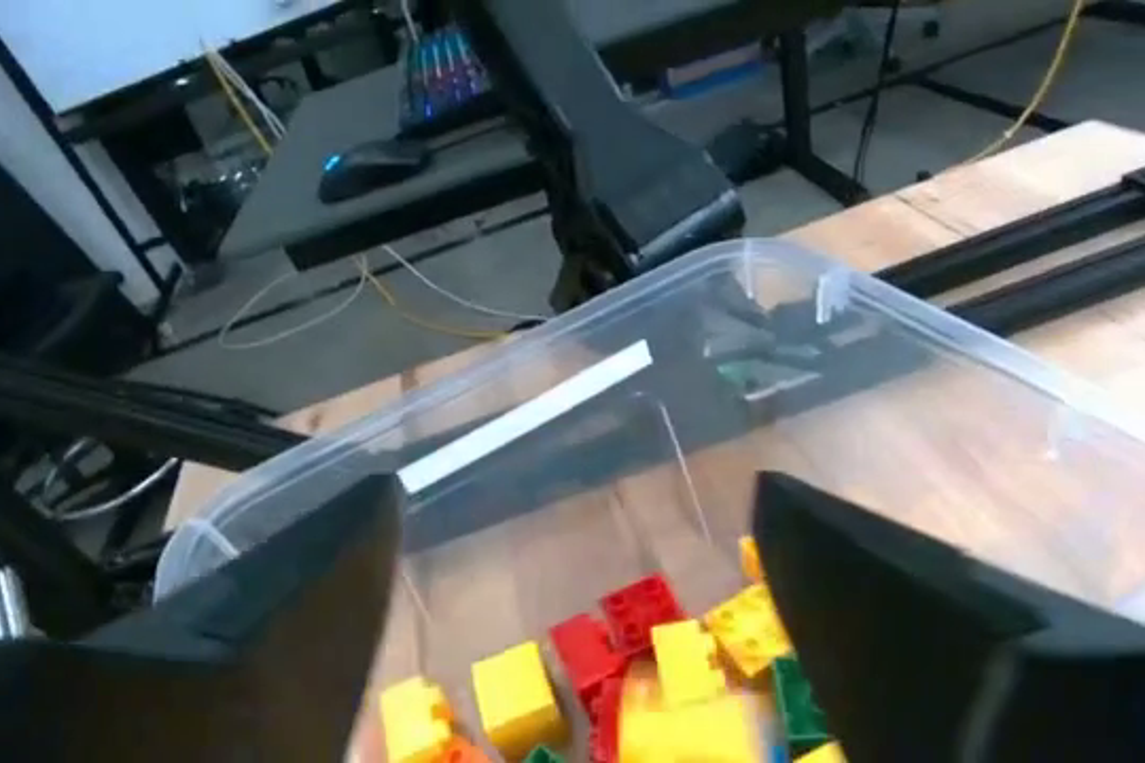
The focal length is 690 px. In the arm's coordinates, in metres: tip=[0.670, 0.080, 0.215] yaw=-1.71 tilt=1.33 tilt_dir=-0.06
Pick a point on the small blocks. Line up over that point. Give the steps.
Small blocks: pixel (688, 666)
Spot straight below the gripper: below the picture
Error right in the picture ≈ 0.002 m
Error up in the picture ≈ 0.076 m
Picture right, in the arm's axes = (cos(yaw), sin(yaw)) = (cos(-1.71), sin(-1.71)) = (-0.139, -0.990)
Picture up, in the arm's axes = (-sin(yaw), cos(yaw)) = (0.990, -0.139)
Move = error right × picture right + error up × picture up = 0.002 × (-0.139, -0.990) + 0.076 × (0.990, -0.139) = (0.075, -0.013) m
Target = tip + move = (0.670, 0.080) + (0.075, -0.013) = (0.745, 0.067) m
Length of the move = √(0.075² + (-0.013)²) = 0.076 m
Lined up to begin with (within 0.02 m)? 0.076 ≥ 0.02, so no
